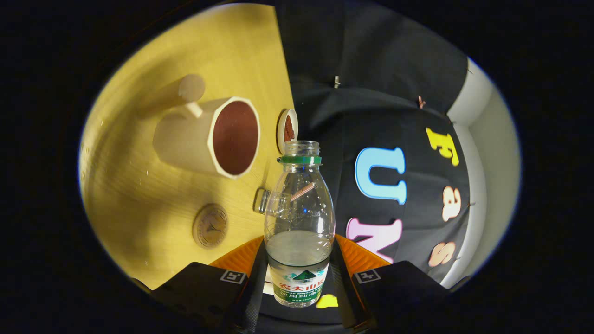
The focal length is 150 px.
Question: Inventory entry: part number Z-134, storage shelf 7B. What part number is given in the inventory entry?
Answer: The part number is Z-134.

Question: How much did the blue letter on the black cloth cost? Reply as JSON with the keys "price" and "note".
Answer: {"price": null, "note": "The price can't be told from the photo."}

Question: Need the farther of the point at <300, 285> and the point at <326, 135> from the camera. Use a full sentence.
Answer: Comparing the point at <300, 285> with the point at <326, 135>, the object at greater depth is the point at <326, 135>.

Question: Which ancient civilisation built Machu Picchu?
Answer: The Inca

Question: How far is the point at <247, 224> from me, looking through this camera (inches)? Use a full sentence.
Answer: The camera is separated from the point at <247, 224> by 14.7 in.

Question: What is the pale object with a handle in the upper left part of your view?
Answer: A mug

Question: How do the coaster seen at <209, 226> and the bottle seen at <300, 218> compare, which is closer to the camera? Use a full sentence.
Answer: Of the two, the coaster seen at <209, 226> and the bottle seen at <300, 218>, the one nearest the camera is the bottle.

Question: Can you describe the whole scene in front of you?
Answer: A clear plastic bottle with a green ring at its neck sits between my gripper's black and orange fingers. To the left is a yellowish wooden surface with a pale mug and a round tan disc on it. To the right, colourful letters lie on a black cloth.

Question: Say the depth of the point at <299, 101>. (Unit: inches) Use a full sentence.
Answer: Seen from the camera, the point at <299, 101> lies at a depth of 35.6 in.

